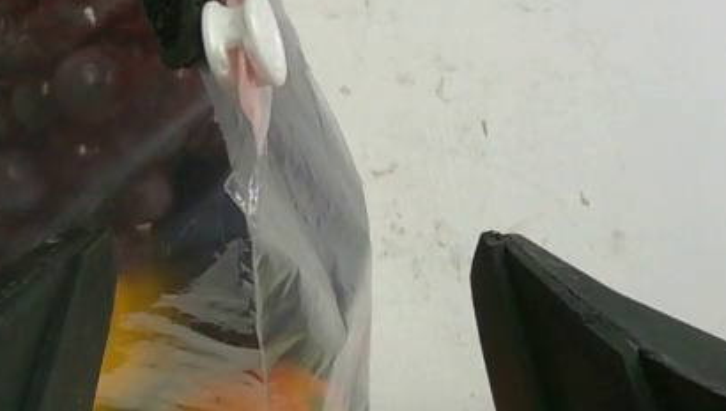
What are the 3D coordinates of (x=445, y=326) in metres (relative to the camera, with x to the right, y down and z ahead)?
(0.051, 0.076, 0.496)

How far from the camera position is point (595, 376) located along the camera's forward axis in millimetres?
95

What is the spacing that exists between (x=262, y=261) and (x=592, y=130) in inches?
19.57

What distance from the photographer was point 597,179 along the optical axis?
59.1 centimetres

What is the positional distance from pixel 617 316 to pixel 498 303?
0.037m

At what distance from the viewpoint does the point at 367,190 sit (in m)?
0.500

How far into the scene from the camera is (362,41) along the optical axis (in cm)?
53.8

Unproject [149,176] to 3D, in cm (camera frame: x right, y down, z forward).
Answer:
(-4.6, -0.6, 16.3)

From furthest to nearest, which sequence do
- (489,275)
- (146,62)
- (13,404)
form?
(146,62)
(489,275)
(13,404)

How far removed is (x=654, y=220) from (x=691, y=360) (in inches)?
21.57

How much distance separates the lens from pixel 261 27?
0.117 metres

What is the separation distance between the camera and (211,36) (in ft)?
0.383

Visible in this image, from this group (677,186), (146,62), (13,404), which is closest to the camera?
(13,404)

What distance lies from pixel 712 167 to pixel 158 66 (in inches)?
23.12

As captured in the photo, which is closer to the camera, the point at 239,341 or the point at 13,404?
the point at 13,404

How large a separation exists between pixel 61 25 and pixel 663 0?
2.100ft

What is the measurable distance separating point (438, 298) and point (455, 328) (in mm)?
22

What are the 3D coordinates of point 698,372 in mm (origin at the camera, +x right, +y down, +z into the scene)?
(34, 17, 82)

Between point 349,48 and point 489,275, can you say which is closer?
point 489,275

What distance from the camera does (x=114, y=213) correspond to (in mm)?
167

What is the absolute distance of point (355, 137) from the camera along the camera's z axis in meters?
0.510

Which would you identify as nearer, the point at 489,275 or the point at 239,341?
the point at 489,275

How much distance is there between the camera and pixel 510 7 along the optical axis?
0.611 m
